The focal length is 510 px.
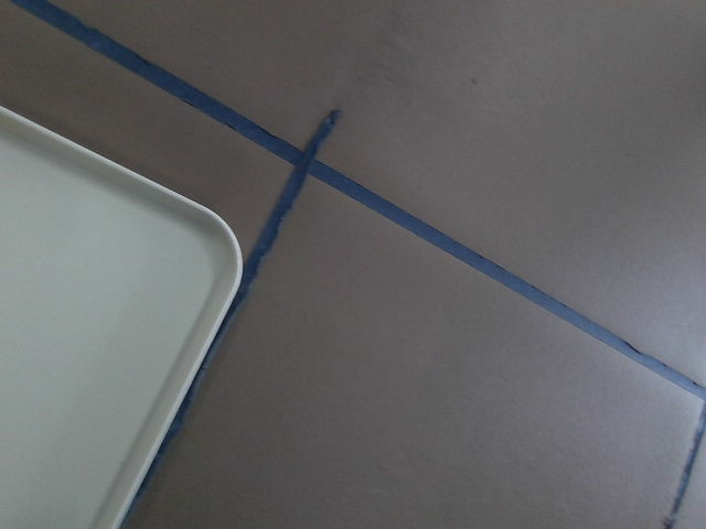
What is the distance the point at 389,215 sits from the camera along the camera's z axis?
1.065 feet

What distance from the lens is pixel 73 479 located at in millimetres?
254

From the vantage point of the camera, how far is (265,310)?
294 millimetres

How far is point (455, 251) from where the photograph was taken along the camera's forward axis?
13.49 inches

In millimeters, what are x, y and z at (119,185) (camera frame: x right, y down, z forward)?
(-120, -42, 264)

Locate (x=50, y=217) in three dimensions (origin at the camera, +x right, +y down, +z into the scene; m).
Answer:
(-0.150, -0.025, 0.253)

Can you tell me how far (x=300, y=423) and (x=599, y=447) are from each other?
0.238m

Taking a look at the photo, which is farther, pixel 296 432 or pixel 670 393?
pixel 670 393

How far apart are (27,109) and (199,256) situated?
109mm

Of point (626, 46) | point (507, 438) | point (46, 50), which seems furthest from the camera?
point (626, 46)

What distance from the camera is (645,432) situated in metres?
0.407

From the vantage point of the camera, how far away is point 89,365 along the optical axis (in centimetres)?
25.8

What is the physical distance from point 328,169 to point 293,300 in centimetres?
8.2

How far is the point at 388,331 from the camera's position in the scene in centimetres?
32.3

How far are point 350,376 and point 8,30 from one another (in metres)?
0.256

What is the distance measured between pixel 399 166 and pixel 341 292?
8.9cm

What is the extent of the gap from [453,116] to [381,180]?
0.071 metres

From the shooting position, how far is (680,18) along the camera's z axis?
0.430 metres

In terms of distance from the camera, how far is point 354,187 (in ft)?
1.037

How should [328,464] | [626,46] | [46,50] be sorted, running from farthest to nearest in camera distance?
[626,46], [328,464], [46,50]

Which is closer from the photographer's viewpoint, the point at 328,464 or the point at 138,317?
the point at 138,317

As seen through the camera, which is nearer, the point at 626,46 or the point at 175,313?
the point at 175,313

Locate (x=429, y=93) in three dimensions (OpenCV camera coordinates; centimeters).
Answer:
(5.0, -11.5, 33.7)
